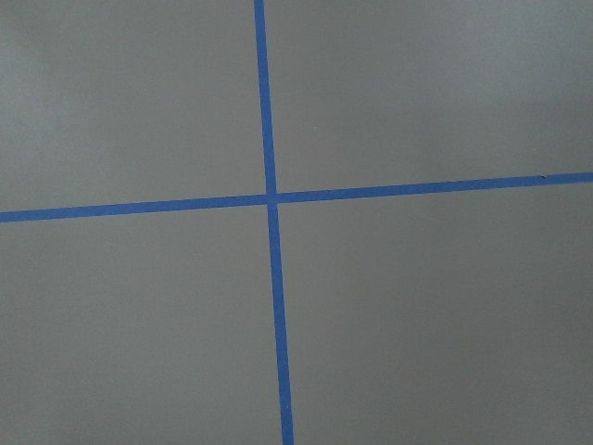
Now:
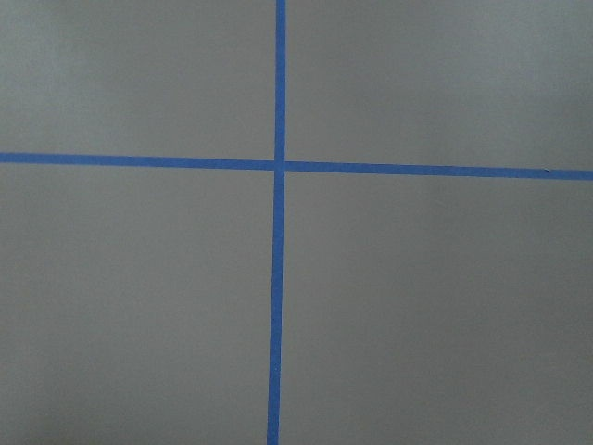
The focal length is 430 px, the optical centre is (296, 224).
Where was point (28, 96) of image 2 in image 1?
[18, 153]
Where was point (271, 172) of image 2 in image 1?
[264, 206]
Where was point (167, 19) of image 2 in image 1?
[147, 61]
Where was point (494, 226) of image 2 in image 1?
[494, 239]
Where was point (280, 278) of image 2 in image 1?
[282, 312]
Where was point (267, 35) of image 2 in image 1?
[248, 68]
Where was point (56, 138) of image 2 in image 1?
[49, 192]
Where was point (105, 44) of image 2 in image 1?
[88, 93]
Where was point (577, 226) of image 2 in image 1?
[579, 231]
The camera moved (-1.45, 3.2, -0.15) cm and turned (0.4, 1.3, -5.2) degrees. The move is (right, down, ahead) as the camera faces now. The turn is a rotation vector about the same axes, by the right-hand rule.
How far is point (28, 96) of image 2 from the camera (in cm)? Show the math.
In image 1: (18, 153)
Lens distortion: small
With the camera's turn undone = (18, 153) rotated by (-0.4, -1.3, 5.2) degrees = (12, 129)
Disparity in y = 129 − 96 = 33 px
Pixels from centre = 129 − 224 = -95 px
Depth = (focal length × move down − pixels from centre × move ahead) ÷ disparity = (430 × 3.2 − (-95) × (-0.15)) ÷ 33 = (1376 − 14.25) ÷ 33 = 1361.75 ÷ 33 = 41.3 cm
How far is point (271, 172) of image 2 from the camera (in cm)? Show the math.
In image 1: (264, 206)
Lens distortion: small
With the camera's turn undone = (264, 206) rotated by (-0.4, -1.3, 5.2) degrees = (256, 206)
Disparity in y = 206 − 172 = 34 px
Pixels from centre = 206 − 224 = -18 px
Depth = (focal length × move down − pixels from centre × move ahead) ÷ disparity = (430 × 3.2 − (-18) × (-0.15)) ÷ 34 = (1376 − 2.7) ÷ 34 = 1373.3 ÷ 34 = 40.4 cm
